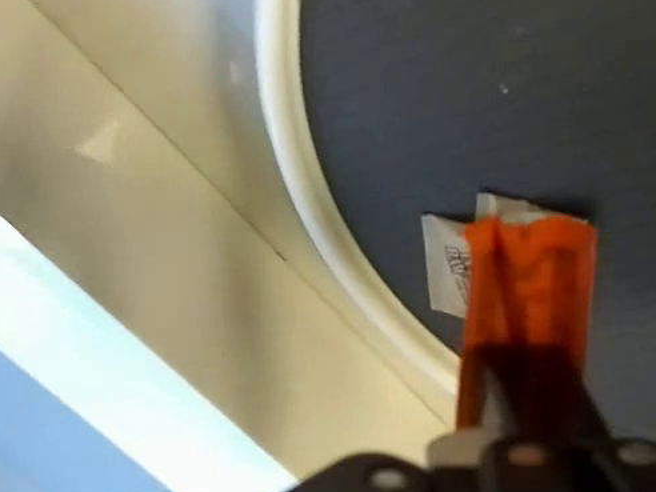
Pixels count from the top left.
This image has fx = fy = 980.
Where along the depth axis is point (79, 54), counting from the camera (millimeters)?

~481 millimeters

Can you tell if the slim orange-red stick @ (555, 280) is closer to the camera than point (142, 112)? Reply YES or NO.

YES

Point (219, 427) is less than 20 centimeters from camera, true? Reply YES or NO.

NO

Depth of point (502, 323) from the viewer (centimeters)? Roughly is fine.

~16 centimeters

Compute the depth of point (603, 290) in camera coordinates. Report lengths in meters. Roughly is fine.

~0.44 meters

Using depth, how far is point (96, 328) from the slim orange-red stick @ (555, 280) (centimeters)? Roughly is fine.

~34 centimeters

